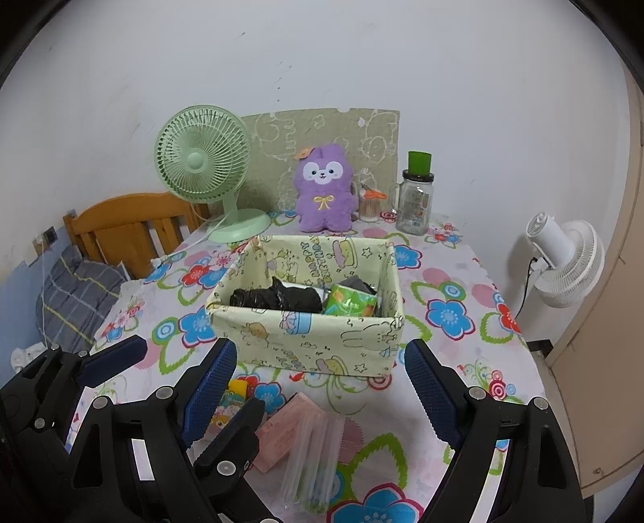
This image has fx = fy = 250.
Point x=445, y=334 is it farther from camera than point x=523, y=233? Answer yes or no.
no

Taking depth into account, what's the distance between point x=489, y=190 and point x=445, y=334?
Estimated: 521 mm.

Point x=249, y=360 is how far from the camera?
It's roughly 273 mm from the lens.

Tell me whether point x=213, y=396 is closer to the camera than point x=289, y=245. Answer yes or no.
yes

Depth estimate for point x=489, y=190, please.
Close to 561 mm.

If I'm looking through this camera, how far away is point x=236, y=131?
Looks like 393 mm.

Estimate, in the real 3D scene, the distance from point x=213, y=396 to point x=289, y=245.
Around 274 mm, point to point.

